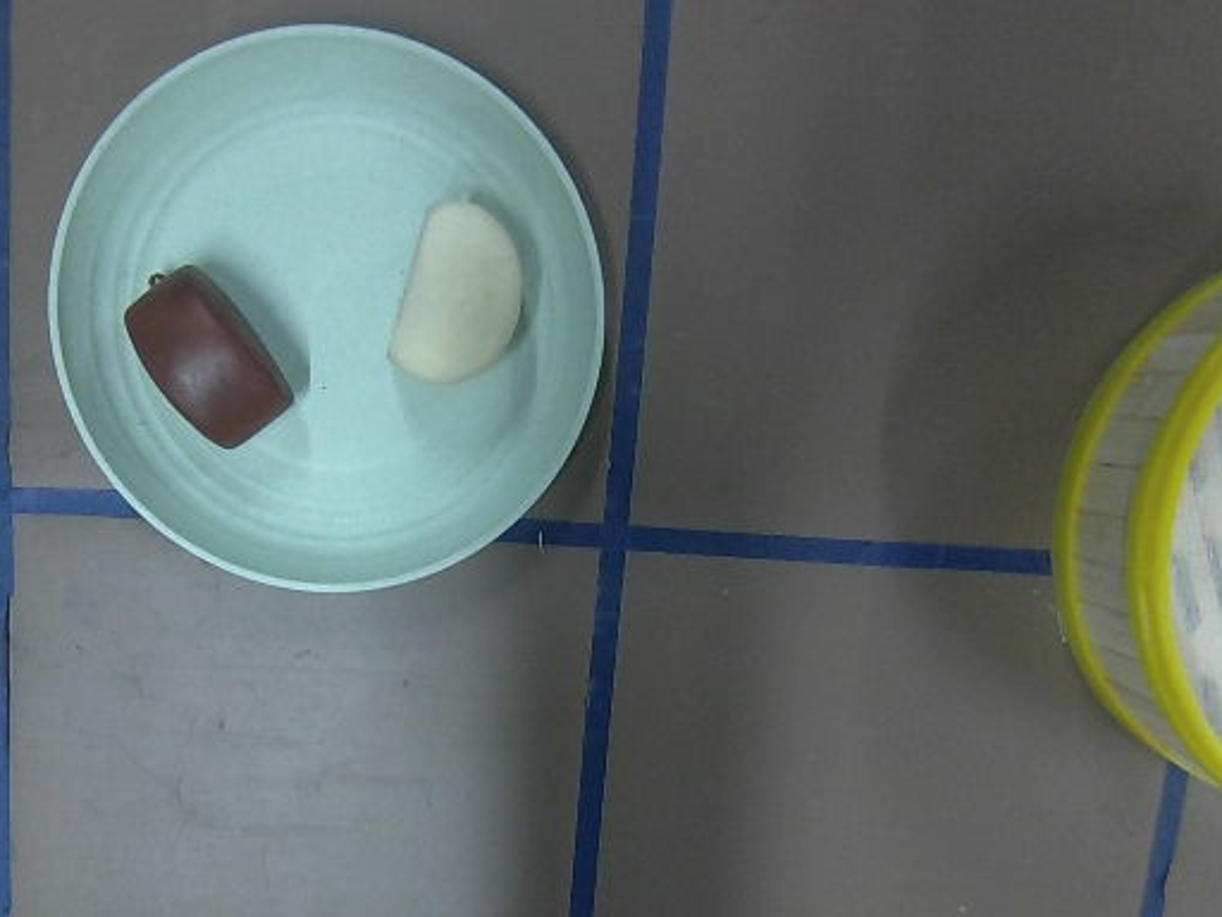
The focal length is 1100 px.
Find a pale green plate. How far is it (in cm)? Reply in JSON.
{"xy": [285, 161], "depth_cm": 41.2}
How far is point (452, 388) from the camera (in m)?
0.43
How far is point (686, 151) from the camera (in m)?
0.42
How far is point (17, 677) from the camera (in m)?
0.45
